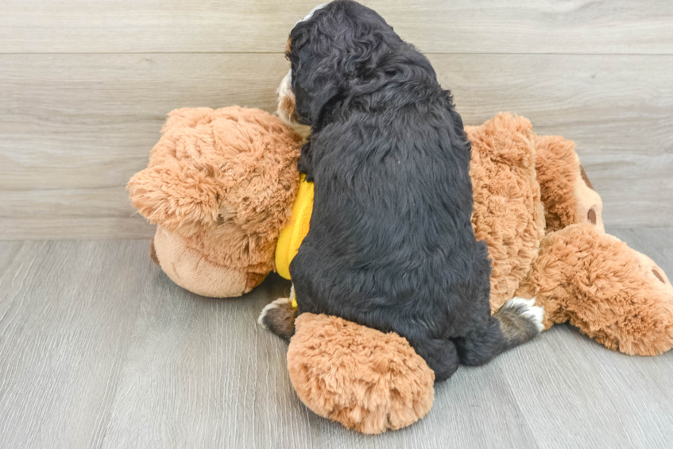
Estimate the distance from the camera to the black curly puppy at (388,194). In inches, please. Roughly is fine. Format: JSON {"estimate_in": 20}
Which has the larger distance to the camera, pixel (80,352) or pixel (231,67)? Format: JSON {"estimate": "pixel (231,67)"}
Am I right that pixel (420,120) is closer to the camera than pixel (195,311), or not? Format: JSON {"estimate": true}
need distance pixel (195,311) to pixel (420,120)
In inches, please. Roughly is fine. Format: JSON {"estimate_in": 11}
